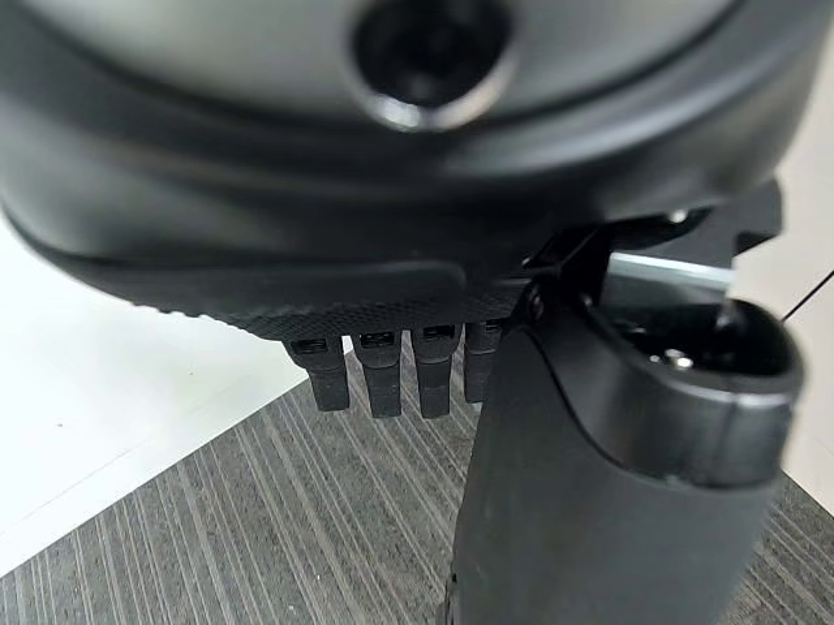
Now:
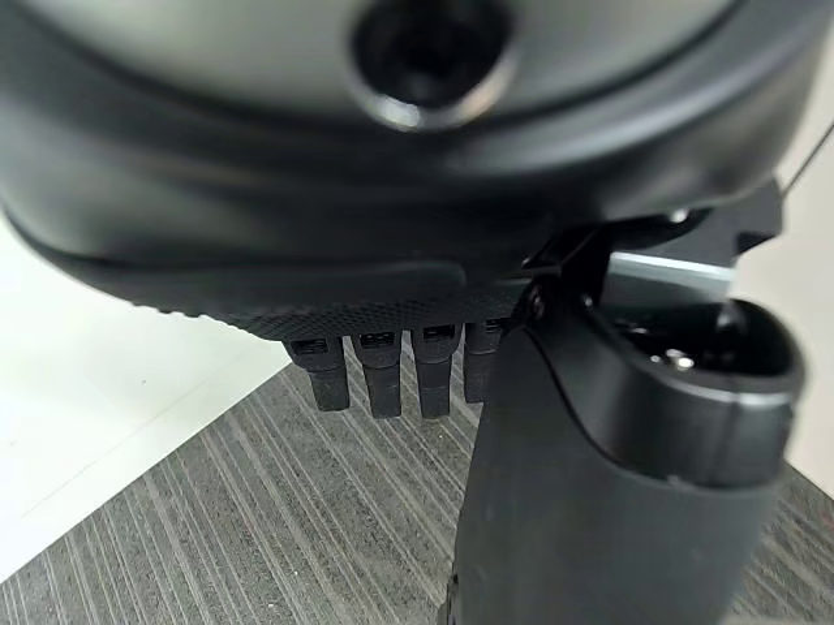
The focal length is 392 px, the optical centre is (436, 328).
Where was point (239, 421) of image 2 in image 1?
[272, 419]
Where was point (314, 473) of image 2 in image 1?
[343, 478]
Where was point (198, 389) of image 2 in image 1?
[236, 385]
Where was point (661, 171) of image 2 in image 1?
on the gripper
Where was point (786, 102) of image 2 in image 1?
on the gripper
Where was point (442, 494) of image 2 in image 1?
hidden
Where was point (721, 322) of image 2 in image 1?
on the gripper
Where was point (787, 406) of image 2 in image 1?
on the gripper
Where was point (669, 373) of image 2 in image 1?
on the gripper
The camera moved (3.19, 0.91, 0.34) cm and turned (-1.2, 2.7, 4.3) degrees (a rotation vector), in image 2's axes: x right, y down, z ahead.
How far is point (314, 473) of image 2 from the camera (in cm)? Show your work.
Match in image 1: (343, 478)
Lens distortion: small
Corrected for the turn = (343, 478) rotated by (1.2, -2.7, -4.3) degrees = (335, 478)
Disparity in x = 335 - 314 = 21 px
Pixels from centre = 335 - 436 = -101 px
Depth = (focal length · move right - pixels from centre · move ahead) / disparity = (392 · 3.19 - (-101) · 0.34) / 21 = (1250.48 - (-34.34)) / 21 = 1284.82 / 21 = 61.2 cm
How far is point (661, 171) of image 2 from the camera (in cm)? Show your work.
Match in image 1: it moves with the camera, so can't triangulate
Estimated depth ≈ 5.0 cm
